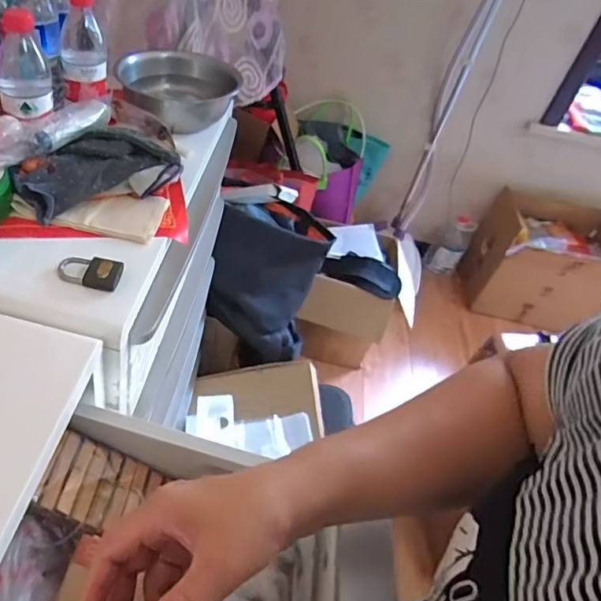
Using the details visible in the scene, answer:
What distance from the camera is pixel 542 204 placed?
1968 mm

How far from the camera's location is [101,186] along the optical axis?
1.808 feet

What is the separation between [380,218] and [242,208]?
893 mm

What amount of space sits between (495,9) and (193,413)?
1.321m

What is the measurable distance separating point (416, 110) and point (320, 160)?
0.425 metres

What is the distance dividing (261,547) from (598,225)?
2.055 m

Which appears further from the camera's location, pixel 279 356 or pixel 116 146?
pixel 279 356

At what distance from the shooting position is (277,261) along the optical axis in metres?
1.202

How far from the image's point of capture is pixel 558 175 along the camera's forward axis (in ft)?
6.268

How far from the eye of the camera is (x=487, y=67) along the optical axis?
157.6cm

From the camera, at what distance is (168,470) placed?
1.663 feet

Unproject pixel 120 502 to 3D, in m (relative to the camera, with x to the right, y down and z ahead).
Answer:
(-0.168, 0.183, 0.461)

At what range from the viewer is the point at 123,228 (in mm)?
561

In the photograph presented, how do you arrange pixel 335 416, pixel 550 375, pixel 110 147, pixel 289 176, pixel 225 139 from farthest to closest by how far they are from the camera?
pixel 289 176 → pixel 335 416 → pixel 225 139 → pixel 110 147 → pixel 550 375

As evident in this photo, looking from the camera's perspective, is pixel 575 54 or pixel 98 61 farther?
pixel 575 54

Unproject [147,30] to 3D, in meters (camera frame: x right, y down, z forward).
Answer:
(-0.252, -0.453, 0.756)

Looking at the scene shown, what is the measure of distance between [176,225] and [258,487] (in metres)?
0.376

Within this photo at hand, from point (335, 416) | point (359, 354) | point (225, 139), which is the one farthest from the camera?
point (359, 354)

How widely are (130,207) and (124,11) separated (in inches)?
14.18

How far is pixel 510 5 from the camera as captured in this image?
1412 mm

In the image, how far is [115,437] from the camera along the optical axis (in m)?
0.480

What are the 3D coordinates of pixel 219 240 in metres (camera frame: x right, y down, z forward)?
(-0.190, -0.141, 1.130)

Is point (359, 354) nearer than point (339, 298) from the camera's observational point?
No
